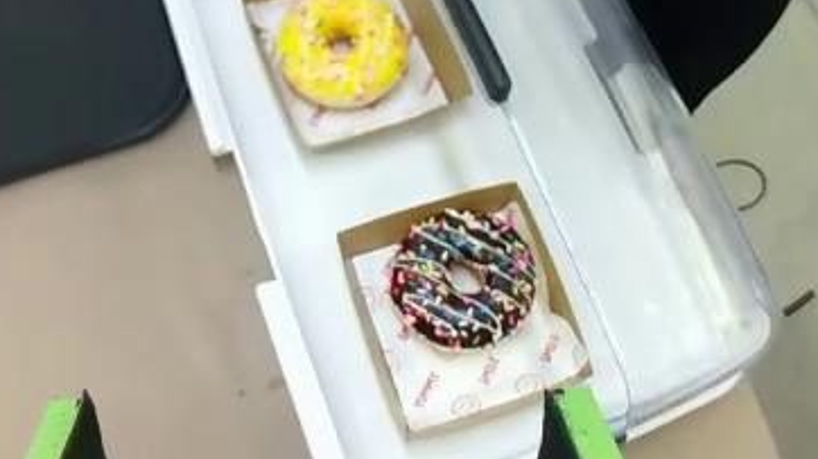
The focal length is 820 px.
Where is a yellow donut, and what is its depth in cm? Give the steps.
Location: (340, 39)
Opposite edges: (276, 47), (407, 47)
Size in the image = 407 - 276 = 131 px
Actual size: about 9.3 cm
Depth = focal length * actual size / size in the image = 820 * 9.3 / 131 = 58.2 cm
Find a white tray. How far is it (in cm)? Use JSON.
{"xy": [672, 344], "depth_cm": 52.7}
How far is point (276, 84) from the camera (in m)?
0.58
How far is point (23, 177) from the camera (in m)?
0.55
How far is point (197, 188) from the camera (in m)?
0.56
